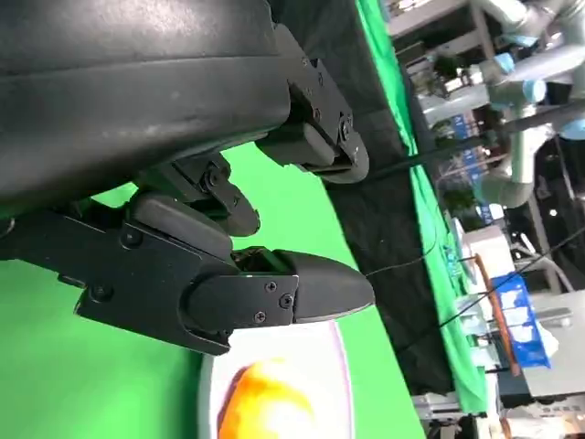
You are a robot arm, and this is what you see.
Operator: What is the distance between the camera and the plate at 344,365 (centimeters)?
Robot: 34.4
Operator: Which is farther out, the point at 432,383 or the point at 186,63?
Robot: point at 432,383
Operator: Could you check if the point at 516,67 is closer to the camera than 70 cm?
Robot: No.
Operator: Check if the point at 93,422 is closer to camera than the point at 391,276.
Robot: Yes.
Operator: What is the distance between the camera and the point at 504,183 (centimeters)?
Robot: 144.0
